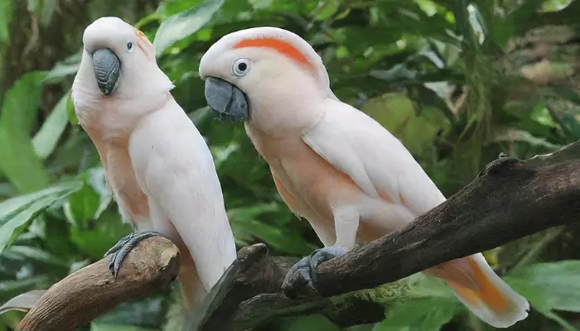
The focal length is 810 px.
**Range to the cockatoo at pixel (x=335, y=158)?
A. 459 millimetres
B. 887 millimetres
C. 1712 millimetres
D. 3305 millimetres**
B. 887 millimetres

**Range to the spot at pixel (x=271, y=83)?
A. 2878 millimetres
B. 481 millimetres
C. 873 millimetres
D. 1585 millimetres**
C. 873 millimetres

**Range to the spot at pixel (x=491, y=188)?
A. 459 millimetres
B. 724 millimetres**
B. 724 millimetres

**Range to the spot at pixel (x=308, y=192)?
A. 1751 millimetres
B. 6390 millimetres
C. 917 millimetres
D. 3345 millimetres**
C. 917 millimetres

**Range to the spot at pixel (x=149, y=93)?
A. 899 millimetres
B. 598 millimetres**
A. 899 millimetres

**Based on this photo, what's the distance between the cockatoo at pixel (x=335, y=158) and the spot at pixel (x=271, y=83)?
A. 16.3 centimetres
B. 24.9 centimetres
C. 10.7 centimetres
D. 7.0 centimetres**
C. 10.7 centimetres

